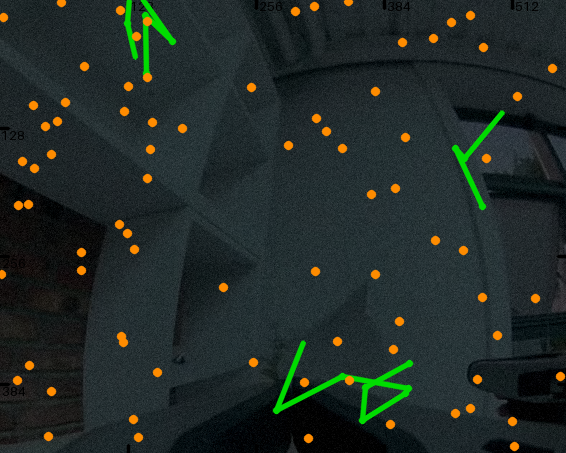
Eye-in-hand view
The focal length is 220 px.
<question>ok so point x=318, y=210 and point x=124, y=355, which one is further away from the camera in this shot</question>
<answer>point x=318, y=210</answer>
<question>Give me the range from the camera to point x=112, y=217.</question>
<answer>0.35 m</answer>
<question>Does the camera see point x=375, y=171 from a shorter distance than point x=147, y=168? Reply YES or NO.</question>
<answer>NO</answer>
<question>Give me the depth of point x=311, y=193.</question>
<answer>0.97 m</answer>
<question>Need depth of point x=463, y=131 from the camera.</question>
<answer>0.89 m</answer>
